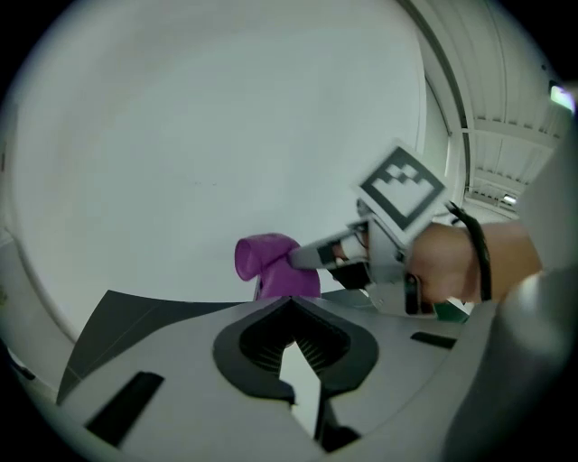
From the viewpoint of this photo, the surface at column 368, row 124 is 27 cm away.
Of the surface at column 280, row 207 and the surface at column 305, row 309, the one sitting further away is the surface at column 280, row 207.
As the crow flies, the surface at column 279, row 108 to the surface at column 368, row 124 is 24 cm.
